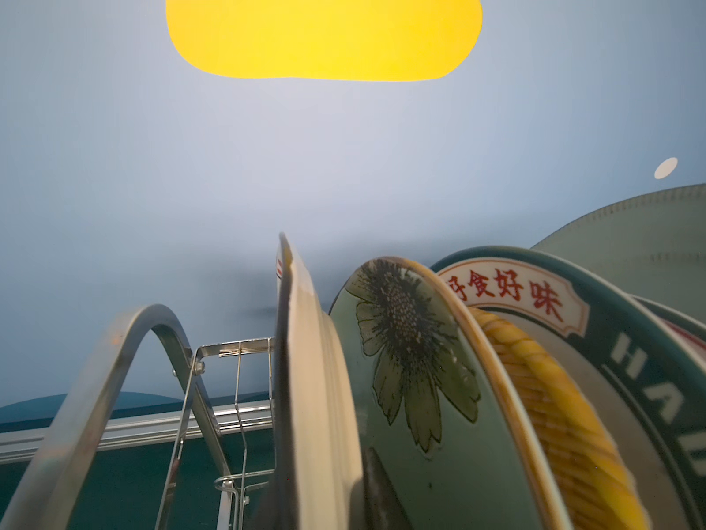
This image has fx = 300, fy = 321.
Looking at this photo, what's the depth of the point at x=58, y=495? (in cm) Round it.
8 cm.
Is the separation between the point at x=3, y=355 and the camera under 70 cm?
Yes.
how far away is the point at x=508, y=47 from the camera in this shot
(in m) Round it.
0.30 m.
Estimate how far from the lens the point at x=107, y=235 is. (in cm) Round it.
28 cm.
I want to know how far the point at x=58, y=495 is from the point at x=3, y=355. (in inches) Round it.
17 in.
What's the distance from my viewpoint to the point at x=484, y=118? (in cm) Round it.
33 cm.
